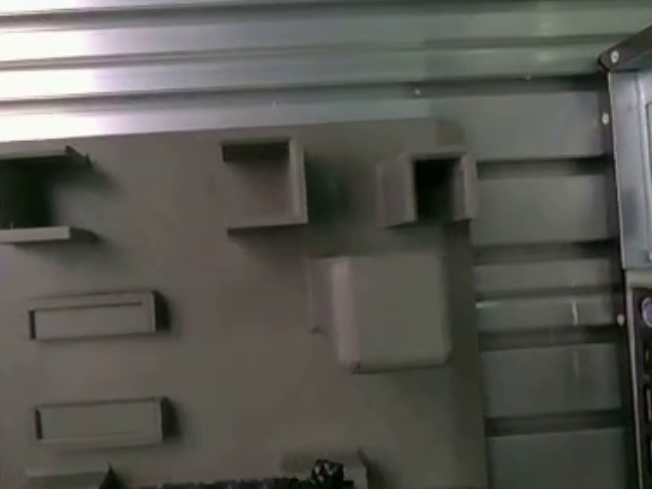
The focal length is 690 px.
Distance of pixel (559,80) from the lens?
It's about 33.4 centimetres away.
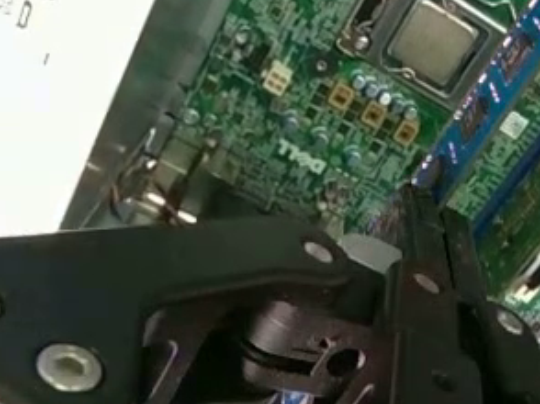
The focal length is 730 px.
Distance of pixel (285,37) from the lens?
It's about 35.3 centimetres away.
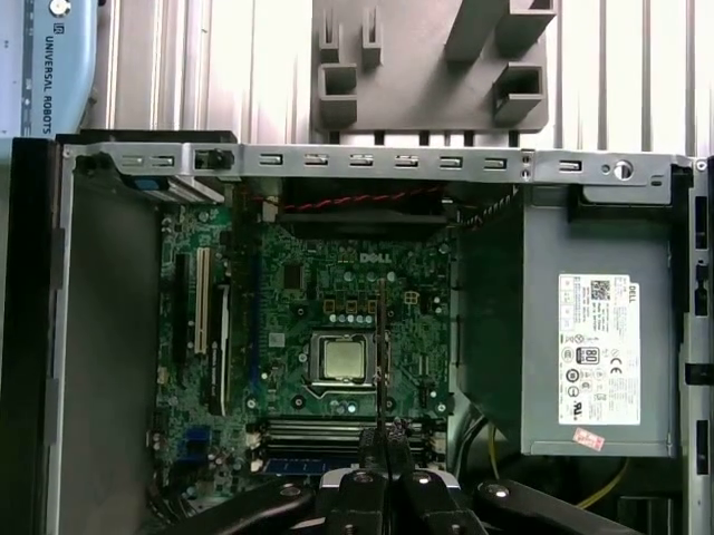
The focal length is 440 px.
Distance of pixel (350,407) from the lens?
It's about 36.1 centimetres away.
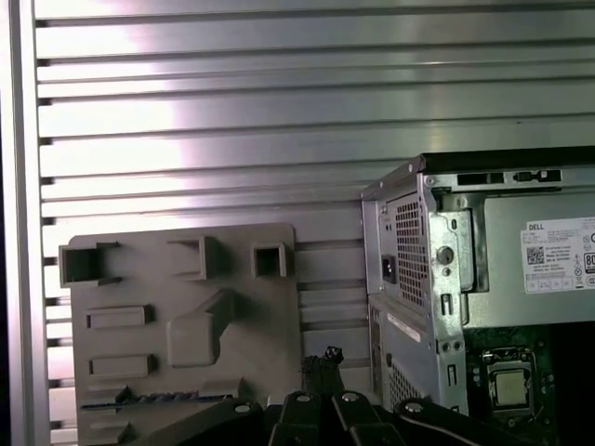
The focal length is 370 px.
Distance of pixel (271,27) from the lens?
It's about 37.1 centimetres away.
